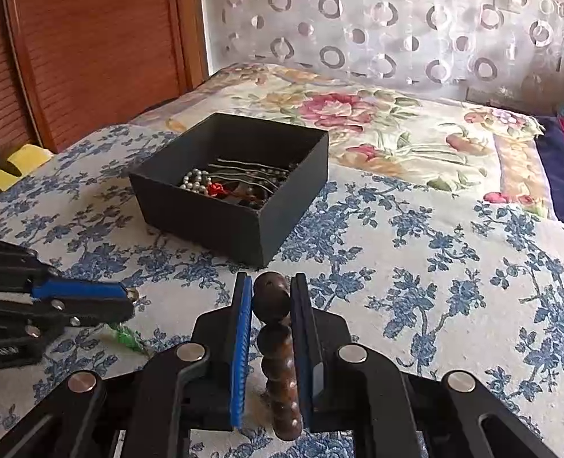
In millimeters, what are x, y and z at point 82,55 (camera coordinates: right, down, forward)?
(-619, -527, 868)

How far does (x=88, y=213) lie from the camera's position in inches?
12.69

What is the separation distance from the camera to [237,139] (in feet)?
1.14

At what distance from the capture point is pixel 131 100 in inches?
44.52

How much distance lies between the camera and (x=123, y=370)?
19.8 centimetres

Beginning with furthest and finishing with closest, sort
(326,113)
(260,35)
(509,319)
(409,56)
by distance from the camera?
(260,35), (409,56), (326,113), (509,319)

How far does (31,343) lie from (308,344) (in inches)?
5.09

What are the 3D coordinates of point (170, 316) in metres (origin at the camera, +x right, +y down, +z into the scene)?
(-0.077, 0.062, 0.231)

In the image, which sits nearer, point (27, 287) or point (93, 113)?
point (27, 287)

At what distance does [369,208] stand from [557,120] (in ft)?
4.26

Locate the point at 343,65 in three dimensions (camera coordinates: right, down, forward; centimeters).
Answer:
(38.2, -99.0, 196.8)

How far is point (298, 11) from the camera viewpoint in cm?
183.6

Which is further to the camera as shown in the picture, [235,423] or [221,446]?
[221,446]

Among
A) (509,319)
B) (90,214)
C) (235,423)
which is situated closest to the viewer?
(235,423)

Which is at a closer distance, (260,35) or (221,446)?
(221,446)

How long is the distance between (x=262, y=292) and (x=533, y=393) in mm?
193

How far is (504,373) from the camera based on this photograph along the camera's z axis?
0.18m

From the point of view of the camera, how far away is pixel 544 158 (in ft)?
2.92

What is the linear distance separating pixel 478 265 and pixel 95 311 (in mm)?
269

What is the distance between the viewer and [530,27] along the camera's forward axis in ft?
4.33

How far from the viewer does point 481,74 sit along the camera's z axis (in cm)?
164.4

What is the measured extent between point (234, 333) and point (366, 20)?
6.902 ft

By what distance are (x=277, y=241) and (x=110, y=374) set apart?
0.505ft
